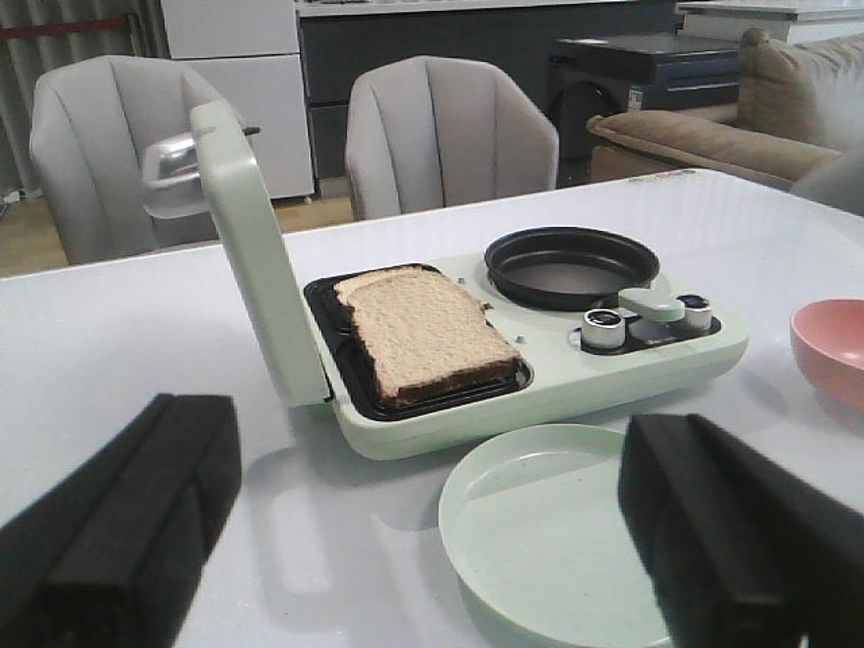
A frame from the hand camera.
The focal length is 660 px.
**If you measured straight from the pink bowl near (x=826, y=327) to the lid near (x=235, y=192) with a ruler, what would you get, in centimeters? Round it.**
roughly 51 centimeters

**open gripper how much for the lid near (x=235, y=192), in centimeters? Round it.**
roughly 3 centimeters

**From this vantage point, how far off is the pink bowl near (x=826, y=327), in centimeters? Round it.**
roughly 59 centimeters

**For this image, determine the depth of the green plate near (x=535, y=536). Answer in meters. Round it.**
roughly 0.42 meters

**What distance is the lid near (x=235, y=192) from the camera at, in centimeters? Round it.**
roughly 35 centimeters

